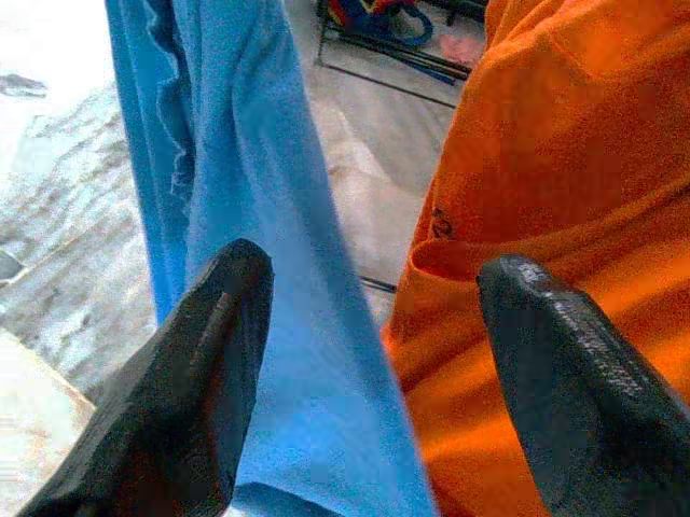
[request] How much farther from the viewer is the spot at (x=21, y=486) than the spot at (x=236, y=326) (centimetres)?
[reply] 54.9 cm more distance.
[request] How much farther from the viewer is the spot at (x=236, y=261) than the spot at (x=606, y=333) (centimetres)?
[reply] 2.0 cm more distance.
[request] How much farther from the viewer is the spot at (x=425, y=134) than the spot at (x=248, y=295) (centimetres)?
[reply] 102.1 cm more distance.
